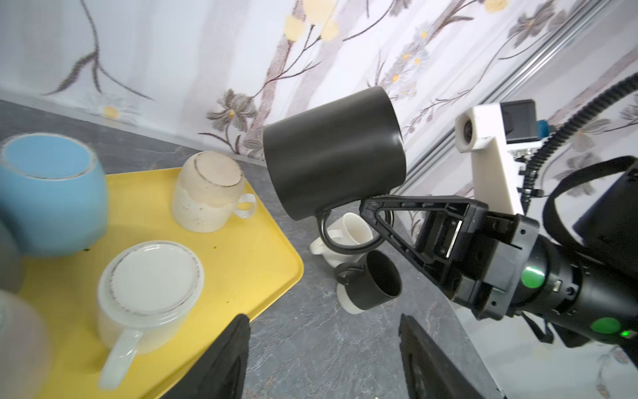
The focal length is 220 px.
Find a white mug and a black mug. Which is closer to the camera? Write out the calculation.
White mug: pixel (209, 196), depth ~ 30.5 cm
Black mug: pixel (333, 150), depth ~ 15.6 cm
Depths: 15.6 < 30.5
Answer: black mug
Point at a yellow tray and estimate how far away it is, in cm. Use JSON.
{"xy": [251, 261], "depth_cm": 37.3}
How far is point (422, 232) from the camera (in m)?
0.186
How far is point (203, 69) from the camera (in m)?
0.405
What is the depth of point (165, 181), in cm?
36.6
